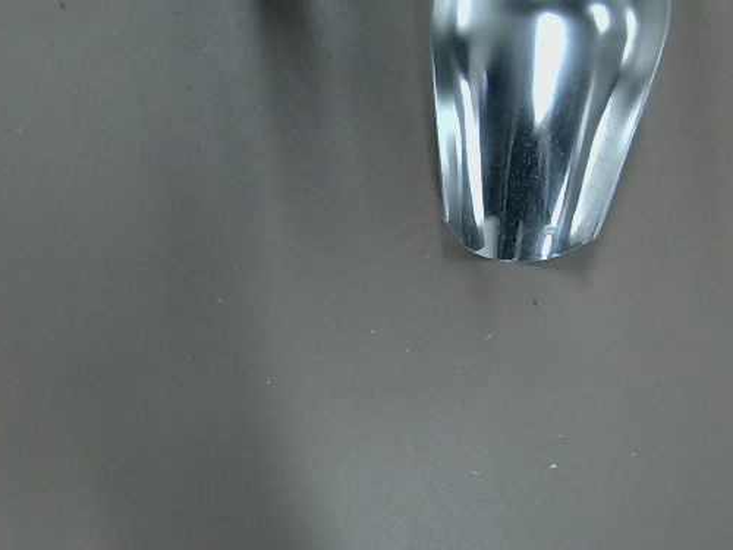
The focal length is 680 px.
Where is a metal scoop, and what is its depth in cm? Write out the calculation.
Position in the image: (544, 81)
Edge pixels: (439, 130), (634, 130)
Apparent span = 634 − 439 = 195 px
Real span ≈ 8.4 cm
Depth = focal length × real span / apparent span = 680 × 8.4 / 195 = 29.3 cm
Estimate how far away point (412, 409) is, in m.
0.32
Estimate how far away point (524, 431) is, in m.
0.33
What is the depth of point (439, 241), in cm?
31.8
